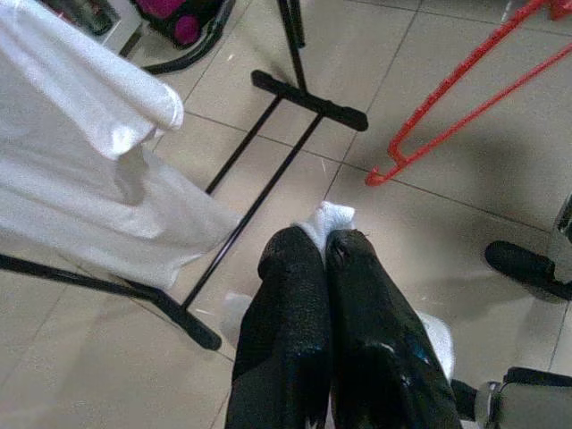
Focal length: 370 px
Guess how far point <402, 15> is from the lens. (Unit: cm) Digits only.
108.0
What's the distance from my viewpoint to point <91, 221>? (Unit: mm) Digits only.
553
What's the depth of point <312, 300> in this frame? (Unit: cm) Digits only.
6.3
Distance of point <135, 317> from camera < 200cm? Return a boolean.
True
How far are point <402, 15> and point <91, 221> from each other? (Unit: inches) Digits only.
40.7
